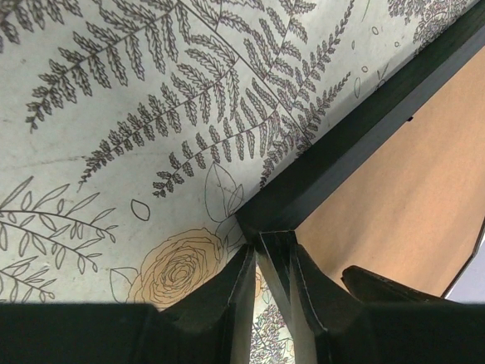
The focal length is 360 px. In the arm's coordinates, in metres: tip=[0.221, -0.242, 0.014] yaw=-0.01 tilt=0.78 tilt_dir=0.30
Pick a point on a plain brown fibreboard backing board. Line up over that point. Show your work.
Plain brown fibreboard backing board: pixel (394, 225)
Going straight down, the gripper lands at: (272, 244)
Gap right in the picture ~ 0.109 m
Gap up in the picture ~ -0.053 m, after correcting for the viewing angle (in raw pixels, the point is above the landing spot)
Picture right, in the arm's axes = (cos(yaw), sin(yaw)) = (cos(-0.01), sin(-0.01)) = (1.000, -0.010)
Picture up, in the arm's axes = (-sin(yaw), cos(yaw)) = (0.010, 1.000)
Move = gap right * picture right + gap up * picture up = 0.109 * (1.000, -0.010) + (-0.053) * (0.010, 1.000) = (0.108, -0.054) m
Goal = tip + move = (0.221, -0.242) + (0.108, -0.054) = (0.329, -0.296) m
Length of the move = sqrt(0.108**2 + (-0.054)**2) = 0.121 m
Already lined up (within 0.02 m)? 0.121 >= 0.02, so no
